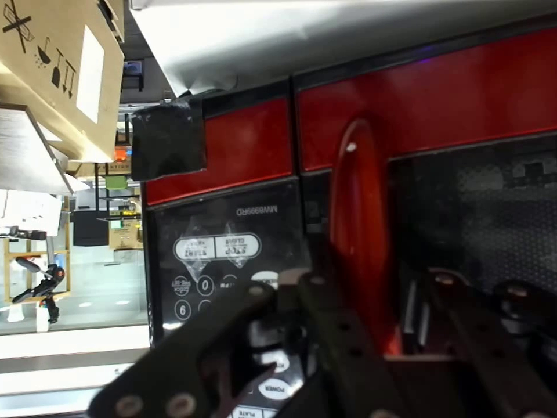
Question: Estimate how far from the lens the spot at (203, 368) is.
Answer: around 0.092 m

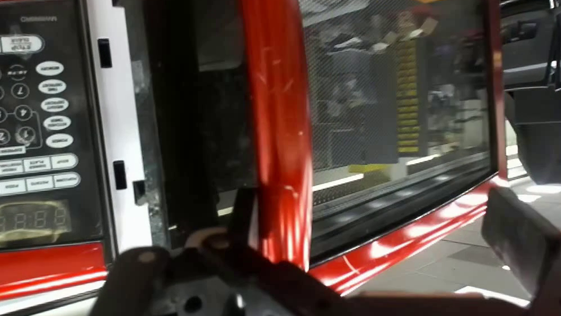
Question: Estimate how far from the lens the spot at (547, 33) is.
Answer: around 2.273 m

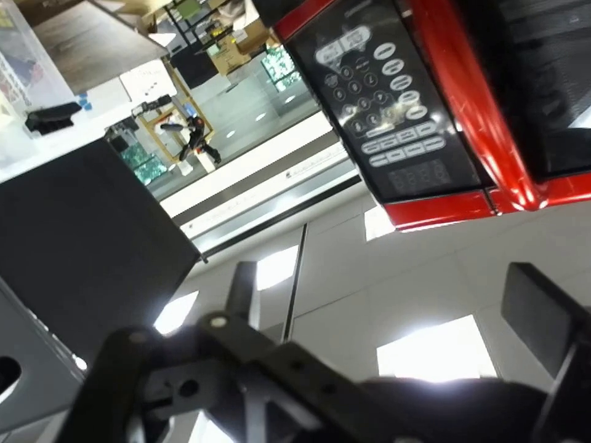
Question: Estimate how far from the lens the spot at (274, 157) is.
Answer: around 4.817 m

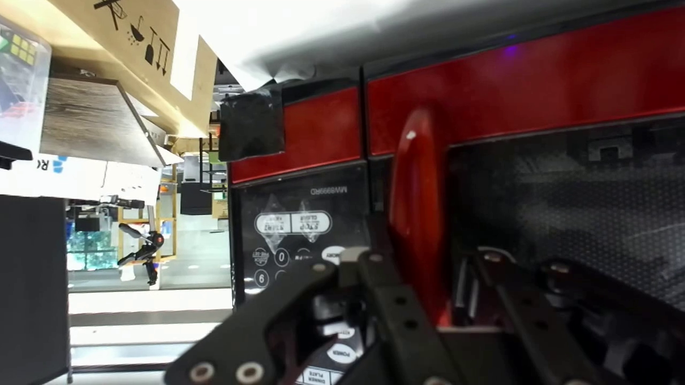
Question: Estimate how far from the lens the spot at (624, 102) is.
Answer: around 0.145 m

